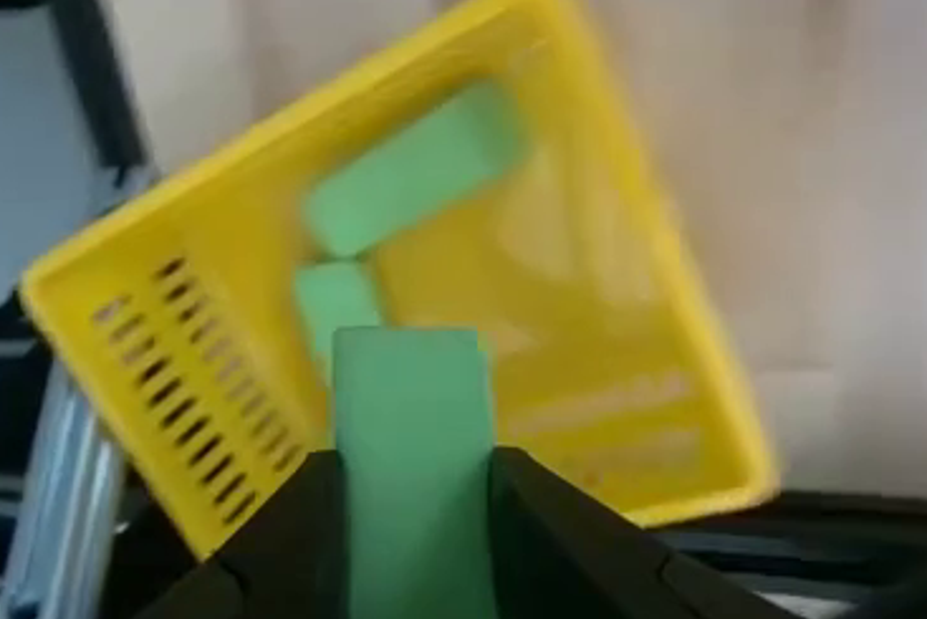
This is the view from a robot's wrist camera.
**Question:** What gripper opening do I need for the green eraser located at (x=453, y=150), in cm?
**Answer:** 2.1 centimetres.

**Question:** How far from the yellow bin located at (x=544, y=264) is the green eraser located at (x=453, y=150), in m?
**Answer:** 0.040 metres.

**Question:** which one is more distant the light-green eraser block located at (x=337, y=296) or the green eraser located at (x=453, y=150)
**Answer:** The light-green eraser block.

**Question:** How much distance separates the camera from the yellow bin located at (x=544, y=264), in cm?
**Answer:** 21.5 centimetres.

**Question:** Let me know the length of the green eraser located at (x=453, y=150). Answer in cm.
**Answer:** 6.2 centimetres.

